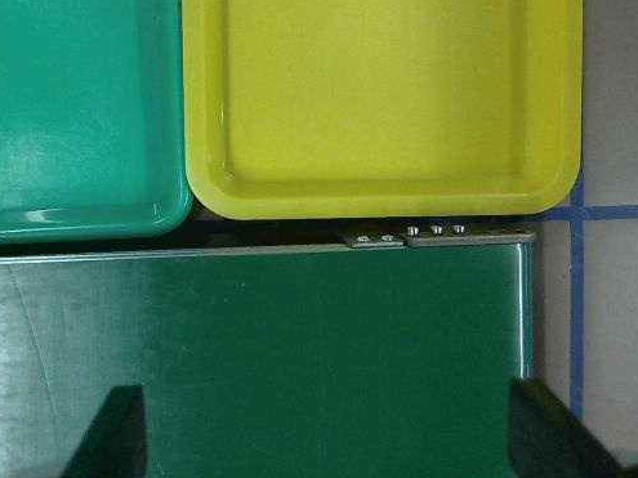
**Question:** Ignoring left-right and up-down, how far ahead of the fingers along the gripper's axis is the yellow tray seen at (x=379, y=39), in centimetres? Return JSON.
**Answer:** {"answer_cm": 27.6}

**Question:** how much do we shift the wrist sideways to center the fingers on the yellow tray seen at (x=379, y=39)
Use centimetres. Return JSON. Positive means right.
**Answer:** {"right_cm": 5.8}

